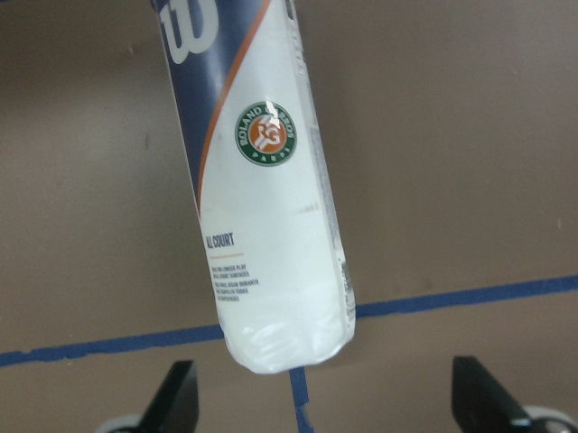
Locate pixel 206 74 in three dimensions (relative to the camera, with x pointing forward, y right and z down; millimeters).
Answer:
(204, -41, -70)

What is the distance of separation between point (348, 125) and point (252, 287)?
0.434 ft

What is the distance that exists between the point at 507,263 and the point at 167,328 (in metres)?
0.230

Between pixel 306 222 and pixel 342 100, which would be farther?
pixel 342 100

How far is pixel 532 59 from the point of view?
0.276 m

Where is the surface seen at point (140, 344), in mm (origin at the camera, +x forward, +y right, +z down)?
(282, -101, 85)

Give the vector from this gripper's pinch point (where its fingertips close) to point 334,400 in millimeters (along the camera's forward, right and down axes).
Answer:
(119, 18, 64)

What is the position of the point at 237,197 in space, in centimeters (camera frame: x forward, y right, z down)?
(20.6, -2.6, -1.0)

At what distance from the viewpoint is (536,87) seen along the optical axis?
0.275 metres

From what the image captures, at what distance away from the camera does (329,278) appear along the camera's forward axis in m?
0.215

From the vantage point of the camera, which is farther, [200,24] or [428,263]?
[428,263]

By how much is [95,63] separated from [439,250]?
0.861ft

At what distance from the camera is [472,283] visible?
27.7 cm

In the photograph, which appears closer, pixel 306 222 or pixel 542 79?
pixel 306 222

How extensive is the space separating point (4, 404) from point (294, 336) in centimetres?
22.3

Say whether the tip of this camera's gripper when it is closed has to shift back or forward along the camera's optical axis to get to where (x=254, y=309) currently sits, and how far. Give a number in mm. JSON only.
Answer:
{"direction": "forward", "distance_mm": 48}

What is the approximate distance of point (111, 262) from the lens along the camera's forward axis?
28.3 centimetres

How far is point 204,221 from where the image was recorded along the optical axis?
0.220 metres

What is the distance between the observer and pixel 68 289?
0.283 m

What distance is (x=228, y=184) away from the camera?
8.11 inches

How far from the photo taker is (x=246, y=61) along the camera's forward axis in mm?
205

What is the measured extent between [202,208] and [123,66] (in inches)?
5.31

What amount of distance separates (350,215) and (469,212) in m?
0.078

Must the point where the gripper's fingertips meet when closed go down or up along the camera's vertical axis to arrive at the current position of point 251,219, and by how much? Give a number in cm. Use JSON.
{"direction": "up", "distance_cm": 5.7}

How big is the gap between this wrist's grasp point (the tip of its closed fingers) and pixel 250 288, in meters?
0.061
